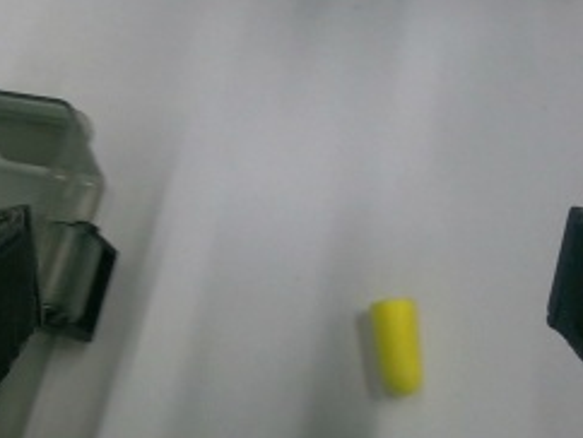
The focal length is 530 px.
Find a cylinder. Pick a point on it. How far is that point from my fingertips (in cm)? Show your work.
Where the fingertips would meet: pixel (292, 225), depth ≈ 11.4 cm
Cylinder: pixel (396, 342), depth ≈ 13.9 cm
Ahead = object depth − fingertip depth = 13.9 − 11.4 = 2.5 cm
Right of the fingertips ≈ 3.0 cm
Down from the fingertips ≈ 3.3 cm
Total distance = √(ahead² + right² + down²) = √(2.5² + 3.0² + 3.3²) = 5.1 cm
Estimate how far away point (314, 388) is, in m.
0.14
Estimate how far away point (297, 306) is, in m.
0.15
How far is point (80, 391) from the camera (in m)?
0.14
